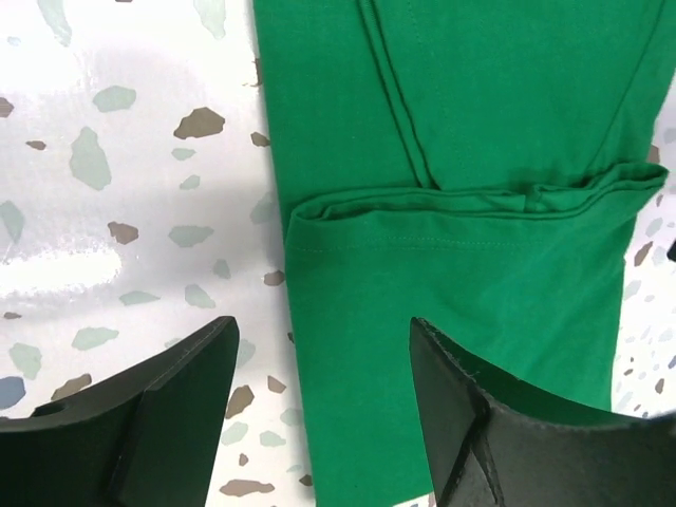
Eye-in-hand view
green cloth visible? yes
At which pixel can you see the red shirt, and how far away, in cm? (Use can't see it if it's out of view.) can't see it
